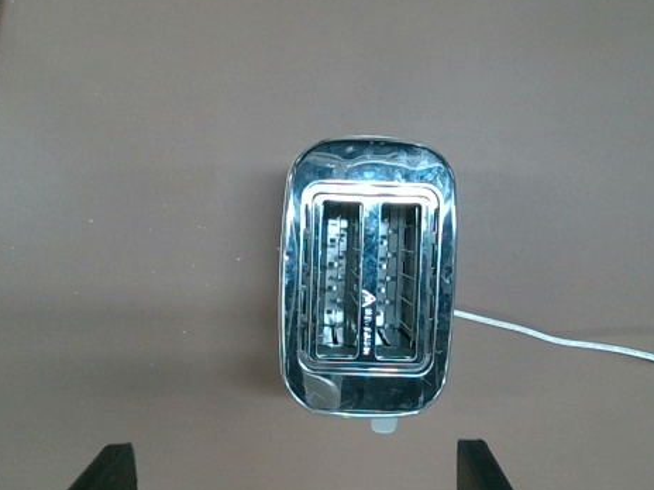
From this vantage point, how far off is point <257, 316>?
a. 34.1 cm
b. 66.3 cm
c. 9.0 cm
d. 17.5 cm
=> b
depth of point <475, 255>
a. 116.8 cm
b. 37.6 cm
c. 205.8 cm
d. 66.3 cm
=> d
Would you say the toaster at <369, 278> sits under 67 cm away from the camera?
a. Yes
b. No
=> a
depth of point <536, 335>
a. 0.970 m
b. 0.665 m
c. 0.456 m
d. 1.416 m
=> b
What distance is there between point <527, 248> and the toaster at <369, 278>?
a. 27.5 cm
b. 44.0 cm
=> a
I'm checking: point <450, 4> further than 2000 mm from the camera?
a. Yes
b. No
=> b
